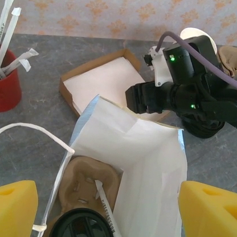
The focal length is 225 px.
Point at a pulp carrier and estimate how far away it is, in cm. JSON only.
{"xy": [85, 179], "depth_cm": 46.1}
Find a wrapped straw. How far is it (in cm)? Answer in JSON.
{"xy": [103, 201], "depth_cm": 43.2}
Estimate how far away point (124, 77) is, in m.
0.585
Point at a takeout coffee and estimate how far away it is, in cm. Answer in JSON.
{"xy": [78, 231], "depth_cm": 29.3}
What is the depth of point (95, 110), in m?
0.275
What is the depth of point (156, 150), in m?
0.308
